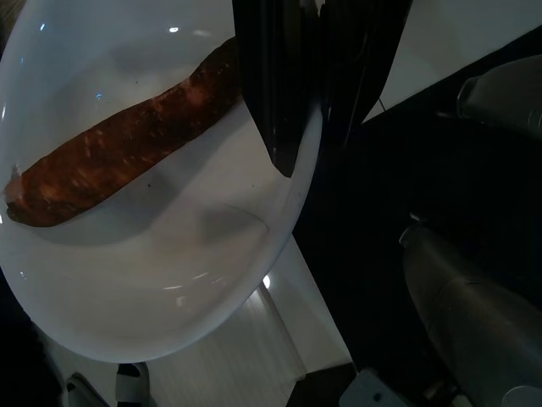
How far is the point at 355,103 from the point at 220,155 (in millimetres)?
79

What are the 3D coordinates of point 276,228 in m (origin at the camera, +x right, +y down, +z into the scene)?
(0.001, 0.007, 0.084)

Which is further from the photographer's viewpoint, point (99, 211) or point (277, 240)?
point (99, 211)

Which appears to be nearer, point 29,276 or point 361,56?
point 361,56

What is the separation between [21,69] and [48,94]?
15 millimetres

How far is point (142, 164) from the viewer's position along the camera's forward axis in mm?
163

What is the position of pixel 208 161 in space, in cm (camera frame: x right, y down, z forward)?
(-2.6, -1.6, 14.5)

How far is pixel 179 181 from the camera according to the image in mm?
151

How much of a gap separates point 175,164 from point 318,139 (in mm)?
89

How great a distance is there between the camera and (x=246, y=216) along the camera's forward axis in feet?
0.435

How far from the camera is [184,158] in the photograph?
5.87 inches

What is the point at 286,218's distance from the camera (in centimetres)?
8.2

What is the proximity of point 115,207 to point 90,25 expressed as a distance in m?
0.098

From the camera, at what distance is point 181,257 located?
0.142m

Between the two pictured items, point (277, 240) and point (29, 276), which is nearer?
point (277, 240)

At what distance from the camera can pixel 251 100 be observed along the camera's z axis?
0.072m

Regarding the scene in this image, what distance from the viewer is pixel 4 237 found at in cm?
14.7

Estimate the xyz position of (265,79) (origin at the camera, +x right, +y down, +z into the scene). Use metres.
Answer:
(-0.001, -0.023, 0.067)

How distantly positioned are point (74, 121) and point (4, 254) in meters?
0.069

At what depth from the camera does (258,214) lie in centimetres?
12.9

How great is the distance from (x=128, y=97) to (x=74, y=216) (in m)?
0.062
